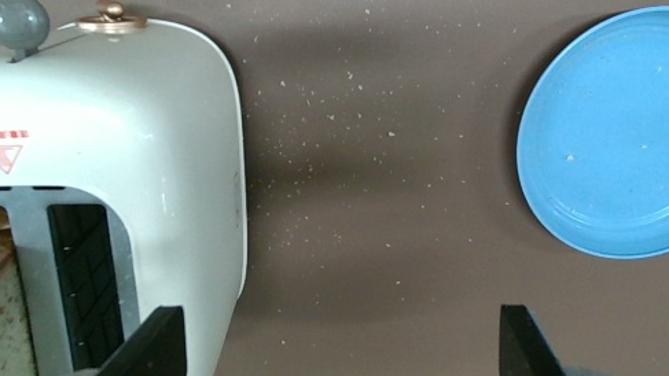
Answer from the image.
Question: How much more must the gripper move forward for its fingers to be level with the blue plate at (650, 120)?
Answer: Estimated 24.6 centimetres.

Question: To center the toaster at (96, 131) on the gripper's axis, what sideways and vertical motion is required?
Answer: Aligning the claw with the toaster at (96, 131) in the gripper's own frame takes 10.5 centimetres to the left and 5.1 centimetres up.

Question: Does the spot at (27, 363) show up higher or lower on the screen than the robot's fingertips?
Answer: The spot at (27, 363) is lower in the picture.

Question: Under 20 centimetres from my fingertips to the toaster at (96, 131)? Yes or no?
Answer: yes

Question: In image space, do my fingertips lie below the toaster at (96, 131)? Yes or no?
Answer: Yes.

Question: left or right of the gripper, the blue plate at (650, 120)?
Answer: Right for the blue plate at (650, 120).

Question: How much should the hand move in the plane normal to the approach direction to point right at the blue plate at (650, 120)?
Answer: It's 21.9 centimetres to the right and 3.7 centimetres up.

